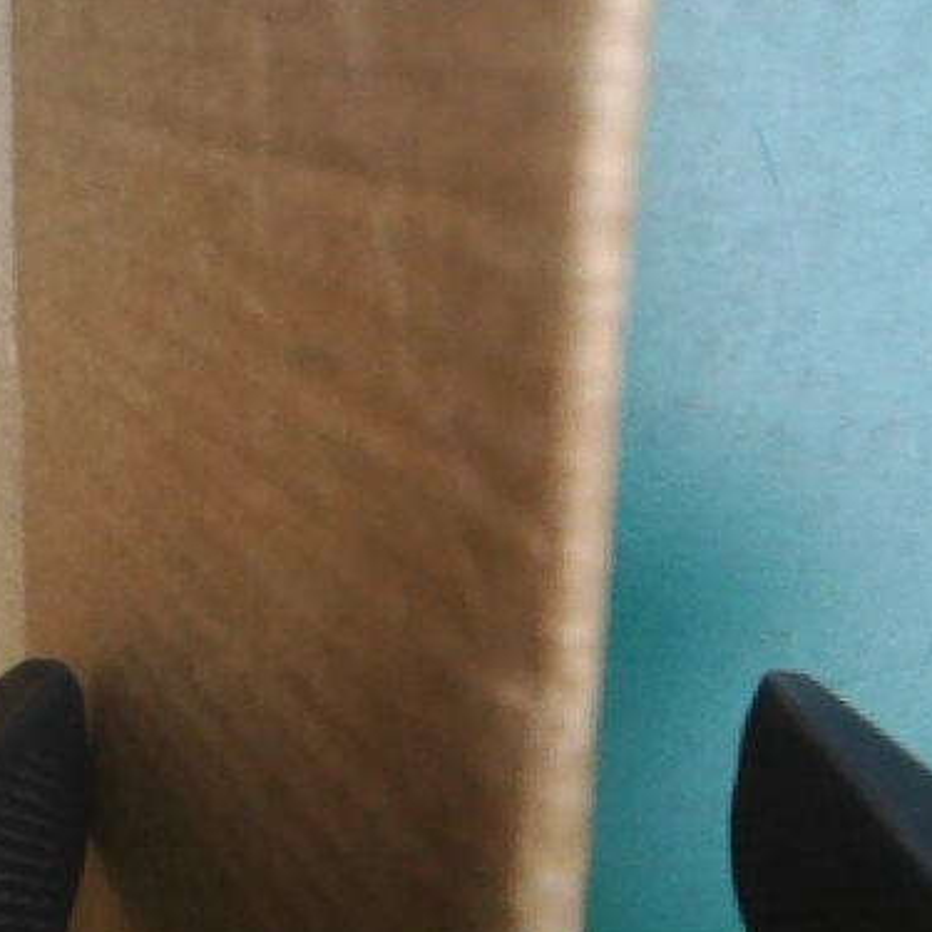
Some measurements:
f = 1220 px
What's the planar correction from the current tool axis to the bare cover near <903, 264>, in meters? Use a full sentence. In the end effector's frame, pointing the fingers straight at the bare cover near <903, 264> calls for a shift of 0.07 m right and 0.04 m up.
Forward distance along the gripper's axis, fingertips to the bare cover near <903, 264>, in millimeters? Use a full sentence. The fingertips would draw even with the bare cover near <903, 264> after a forward move of 61 mm.
